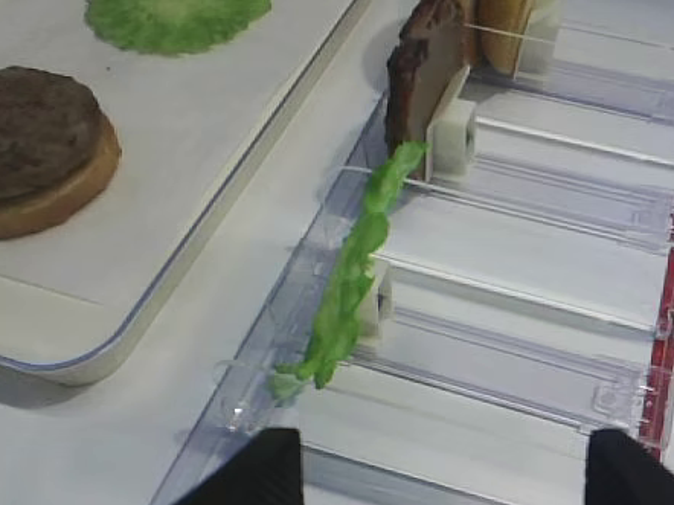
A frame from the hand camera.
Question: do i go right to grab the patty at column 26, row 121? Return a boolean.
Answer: False

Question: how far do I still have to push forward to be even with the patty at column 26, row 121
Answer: About 274 mm.

